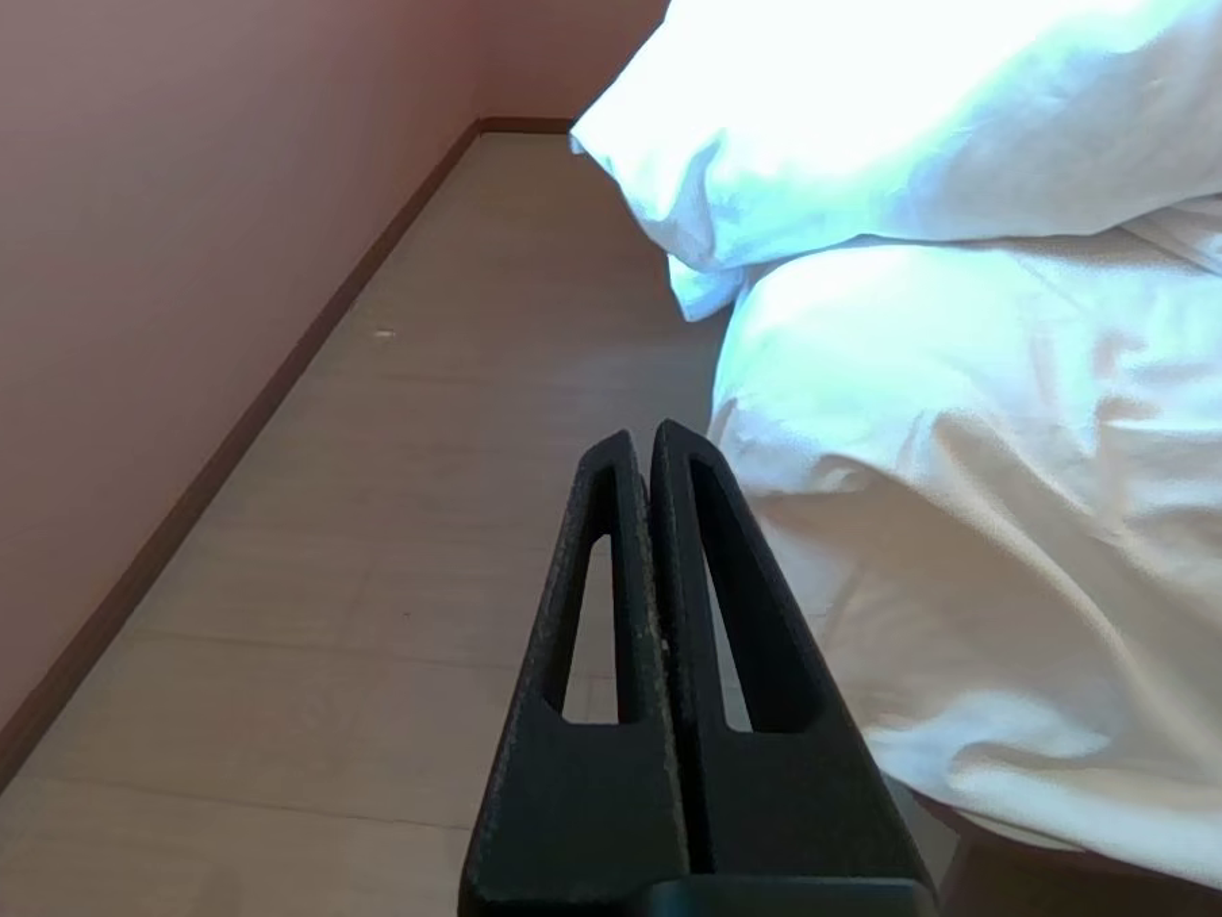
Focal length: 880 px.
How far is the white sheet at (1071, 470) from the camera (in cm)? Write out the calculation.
Real span: about 30.9 cm
Edges: (1071, 240), (1071, 844)
Span in pixels = 844 - 240 = 604 px
Depth = focal length * real span / span in pixels = 880 * 30.9 / 604 = 45.0 cm
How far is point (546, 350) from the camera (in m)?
1.471
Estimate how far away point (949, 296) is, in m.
0.422
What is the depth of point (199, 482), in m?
1.154
